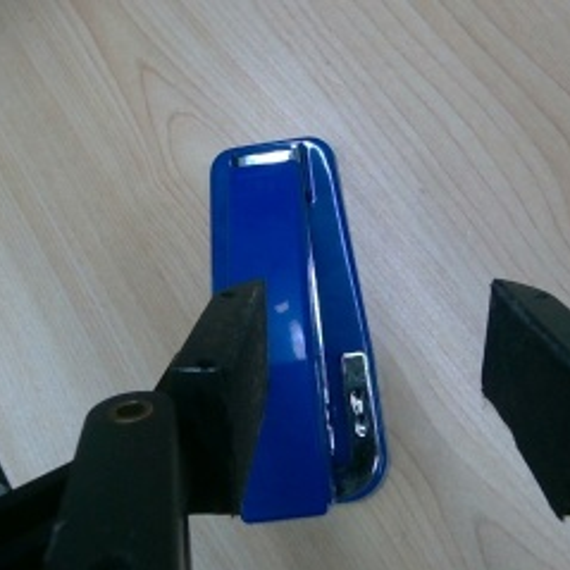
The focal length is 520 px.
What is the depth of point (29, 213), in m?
0.21
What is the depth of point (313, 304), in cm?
17.2
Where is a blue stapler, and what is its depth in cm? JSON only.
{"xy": [280, 225], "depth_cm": 17.8}
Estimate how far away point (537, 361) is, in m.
0.08
